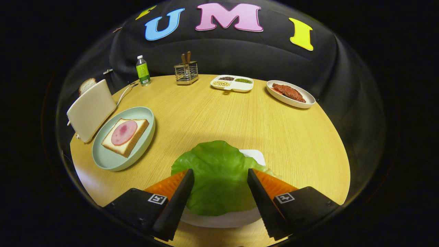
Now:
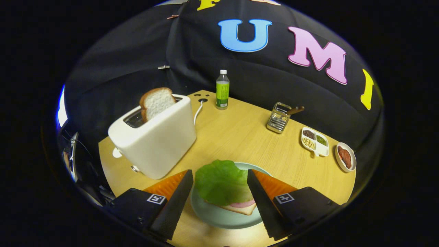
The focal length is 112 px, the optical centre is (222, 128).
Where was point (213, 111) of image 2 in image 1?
[138, 88]
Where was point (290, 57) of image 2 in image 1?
[197, 27]
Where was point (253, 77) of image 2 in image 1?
[171, 53]
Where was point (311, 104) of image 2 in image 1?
[229, 57]
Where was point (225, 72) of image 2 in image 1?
[141, 56]
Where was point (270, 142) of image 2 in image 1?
[175, 93]
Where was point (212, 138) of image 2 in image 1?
[129, 104]
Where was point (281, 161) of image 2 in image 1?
[179, 103]
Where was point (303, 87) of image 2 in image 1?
[214, 45]
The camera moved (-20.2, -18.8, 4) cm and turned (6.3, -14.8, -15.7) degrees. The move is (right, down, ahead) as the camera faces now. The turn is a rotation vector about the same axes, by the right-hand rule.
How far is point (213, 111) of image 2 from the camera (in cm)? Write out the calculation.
In image 1: (138, 88)
Lens distortion: too large to triangulate
Depth by eye ≈ 51.6 cm
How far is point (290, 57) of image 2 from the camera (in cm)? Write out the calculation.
In image 1: (197, 27)
Lens distortion: too large to triangulate
Depth by eye ≈ 35.7 cm
